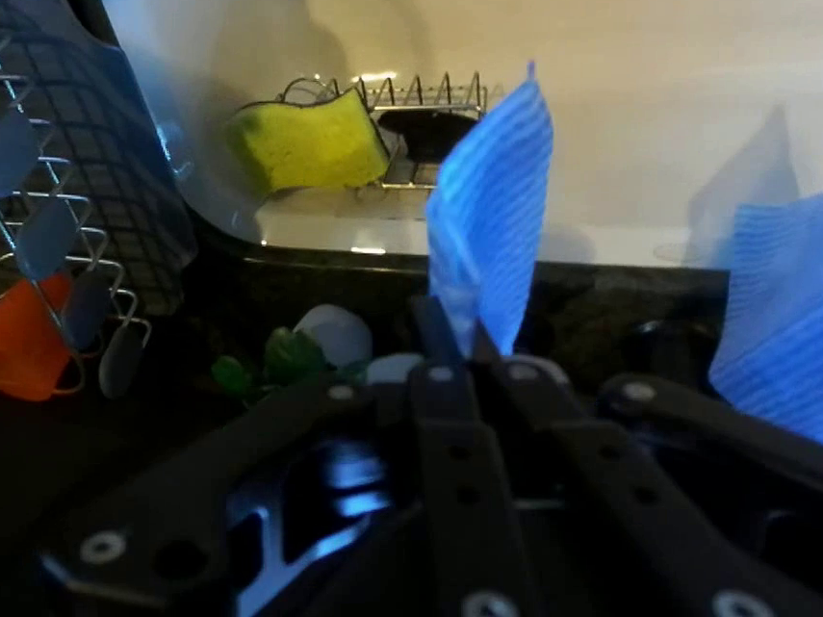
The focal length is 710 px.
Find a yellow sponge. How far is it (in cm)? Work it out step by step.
Pixel: (300, 143)
Opposite edges: (300, 105), (312, 186)
Apparent size = √((312 - 300)² + (186 - 105)²) = 82 px
True size ≈ 6.5 cm
Distance = focal length × true size / apparent size = 710 × 6.5 / 82 = 56.3 cm
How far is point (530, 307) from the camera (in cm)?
50.4
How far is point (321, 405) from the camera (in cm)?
11.6
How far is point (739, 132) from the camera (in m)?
0.501
